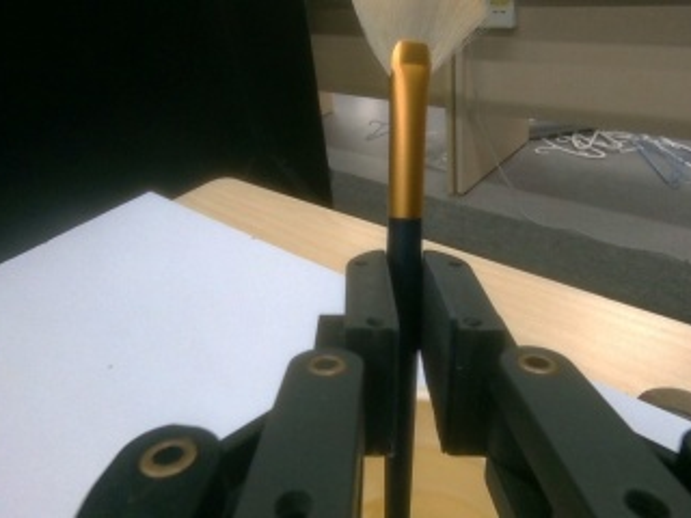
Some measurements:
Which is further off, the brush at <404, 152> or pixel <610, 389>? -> pixel <610, 389>
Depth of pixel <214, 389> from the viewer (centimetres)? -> 29.9
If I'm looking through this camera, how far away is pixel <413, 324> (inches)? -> 3.6
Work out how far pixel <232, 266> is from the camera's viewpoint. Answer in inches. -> 16.1
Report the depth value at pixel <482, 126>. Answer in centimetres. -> 170.8
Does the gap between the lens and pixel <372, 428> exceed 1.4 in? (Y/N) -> Y
